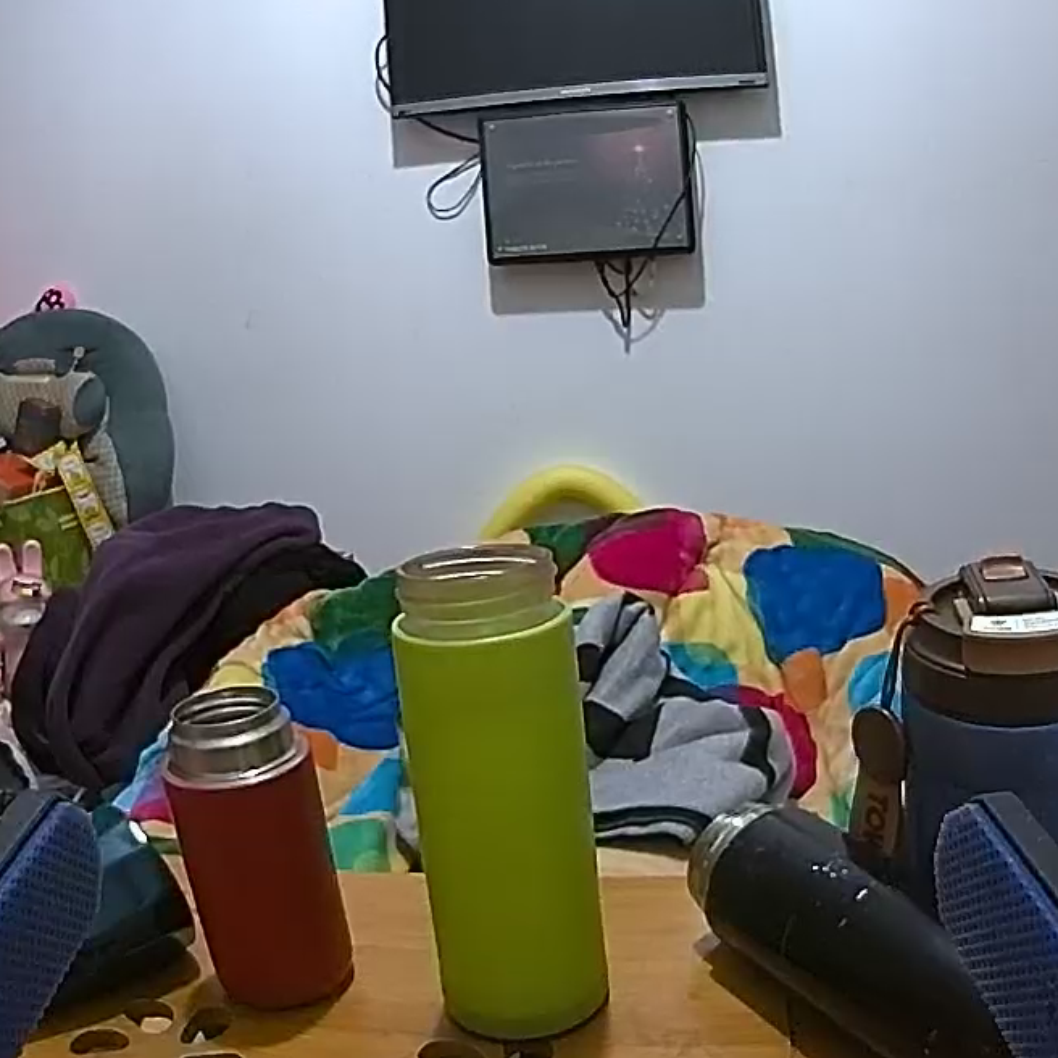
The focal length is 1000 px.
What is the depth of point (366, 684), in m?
0.992
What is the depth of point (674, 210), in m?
1.815
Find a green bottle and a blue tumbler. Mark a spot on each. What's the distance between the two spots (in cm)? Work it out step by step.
Green bottle: pixel (492, 710), depth ≈ 32.0 cm
Blue tumbler: pixel (1012, 645), depth ≈ 29.5 cm
Offset in the image plane ≈ 17.1 cm
Depth offset = 32.0 − 29.5 = 2.5 cm
Total distance = √(offset in the image plane² + depth offset²) = √(17.1² + 2.5²) = 17.3 cm
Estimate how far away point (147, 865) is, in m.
0.388
